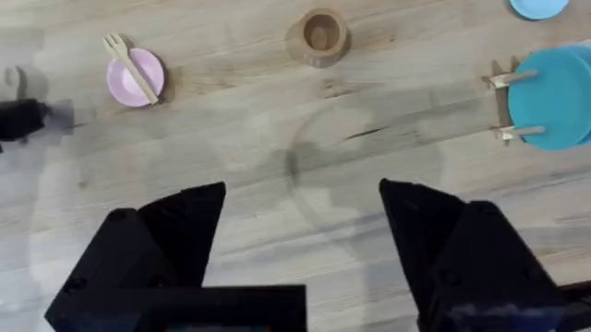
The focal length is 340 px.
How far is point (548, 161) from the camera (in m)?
0.448
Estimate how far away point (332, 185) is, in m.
0.464
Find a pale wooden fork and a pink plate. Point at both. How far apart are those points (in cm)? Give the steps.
Pale wooden fork: pixel (114, 41), depth ≈ 46.7 cm
Pink plate: pixel (124, 88), depth ≈ 46.8 cm
Difference in the image plane ≈ 6.5 cm
Depth difference = 46.8 - 46.7 = 0.1 cm
Straight-line distance = √(difference in the image plane² + depth difference²) = √(6.5² + 0.1²) = 6.5 cm
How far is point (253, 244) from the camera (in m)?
0.474
